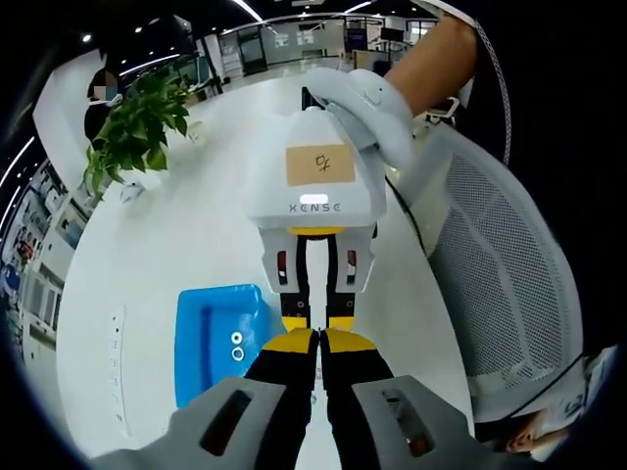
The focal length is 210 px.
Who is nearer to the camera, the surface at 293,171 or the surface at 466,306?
The surface at 293,171 sits closer.
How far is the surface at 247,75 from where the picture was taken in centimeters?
It's about 415.6 centimetres away.
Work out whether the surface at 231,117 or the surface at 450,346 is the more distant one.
I'd go with the surface at 231,117.
